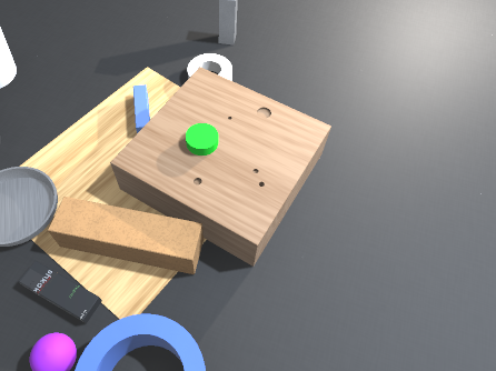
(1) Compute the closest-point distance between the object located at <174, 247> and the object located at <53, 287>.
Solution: 2.6 cm
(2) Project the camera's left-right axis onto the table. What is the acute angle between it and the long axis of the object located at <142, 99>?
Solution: 79 deg
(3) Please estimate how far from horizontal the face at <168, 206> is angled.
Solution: 90 deg
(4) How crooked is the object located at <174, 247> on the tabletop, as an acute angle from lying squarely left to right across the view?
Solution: 10 deg
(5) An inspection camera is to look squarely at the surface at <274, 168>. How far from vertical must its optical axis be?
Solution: 0 deg
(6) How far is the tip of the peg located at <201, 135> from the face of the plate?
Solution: 1.3 cm
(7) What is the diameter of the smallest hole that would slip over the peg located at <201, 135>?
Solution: 3.6 cm
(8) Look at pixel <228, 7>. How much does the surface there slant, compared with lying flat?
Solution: 90 deg
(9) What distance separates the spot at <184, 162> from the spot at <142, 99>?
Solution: 14.4 cm
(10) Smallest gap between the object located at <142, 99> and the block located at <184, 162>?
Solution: 1.6 cm
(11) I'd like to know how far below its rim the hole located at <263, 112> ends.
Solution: 0.3 cm
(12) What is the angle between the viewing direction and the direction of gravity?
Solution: 32 deg
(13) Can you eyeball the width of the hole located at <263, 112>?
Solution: 1.7 cm
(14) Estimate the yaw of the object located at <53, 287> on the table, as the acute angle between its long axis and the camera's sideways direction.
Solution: 26 deg
